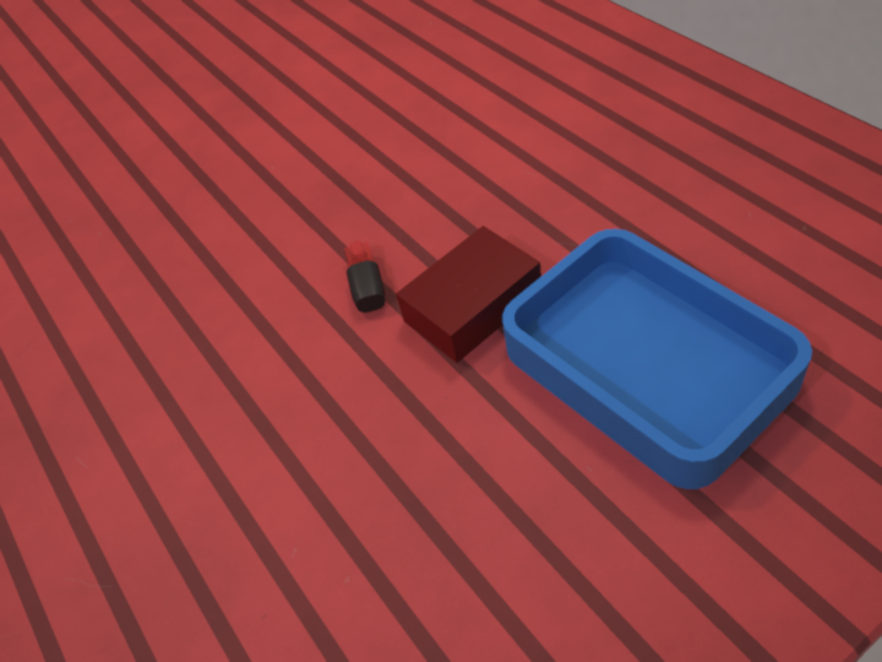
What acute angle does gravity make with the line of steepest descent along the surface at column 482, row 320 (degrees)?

1

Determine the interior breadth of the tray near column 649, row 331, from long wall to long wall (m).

0.07

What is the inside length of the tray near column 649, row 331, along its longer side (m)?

0.09

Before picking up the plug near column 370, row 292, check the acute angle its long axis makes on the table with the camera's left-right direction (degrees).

76

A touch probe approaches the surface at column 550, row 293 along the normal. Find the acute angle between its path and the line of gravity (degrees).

90

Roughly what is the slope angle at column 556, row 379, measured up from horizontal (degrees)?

90

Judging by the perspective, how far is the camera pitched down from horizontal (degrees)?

51

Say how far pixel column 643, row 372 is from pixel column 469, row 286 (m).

0.08

